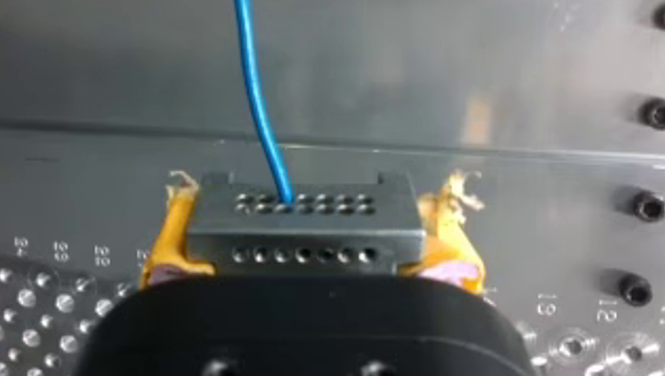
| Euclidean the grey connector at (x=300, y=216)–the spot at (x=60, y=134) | 0.181 m |
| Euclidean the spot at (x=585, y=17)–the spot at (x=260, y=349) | 0.173 m |
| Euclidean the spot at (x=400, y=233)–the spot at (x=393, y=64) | 0.122 m |
